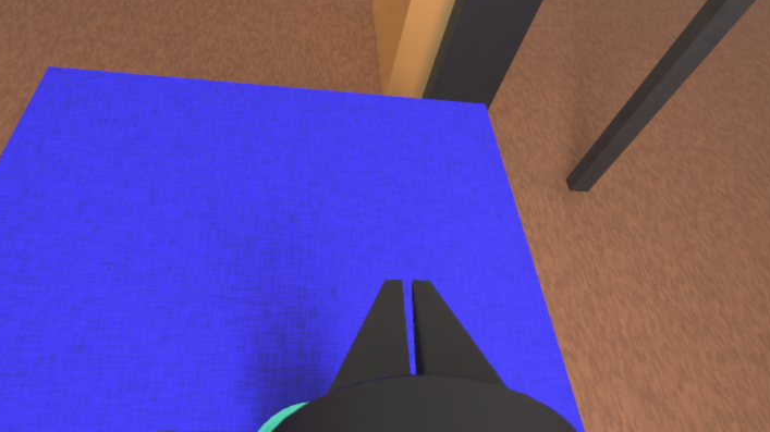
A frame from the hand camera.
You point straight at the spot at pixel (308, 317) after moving 8cm left and 26cm down.
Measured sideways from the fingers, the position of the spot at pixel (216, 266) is 18cm left.
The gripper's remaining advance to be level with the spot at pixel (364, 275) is 29cm.
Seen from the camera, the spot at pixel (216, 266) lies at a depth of 51cm.
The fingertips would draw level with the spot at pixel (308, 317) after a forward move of 24cm.
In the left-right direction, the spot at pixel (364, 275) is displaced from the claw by 3cm left.
